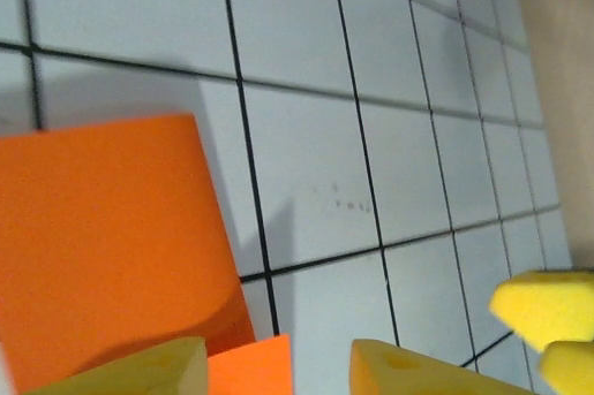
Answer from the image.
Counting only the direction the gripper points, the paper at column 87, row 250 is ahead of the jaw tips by 7 cm.
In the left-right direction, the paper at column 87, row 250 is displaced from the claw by 7 cm to the left.
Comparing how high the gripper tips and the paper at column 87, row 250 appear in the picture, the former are lower.
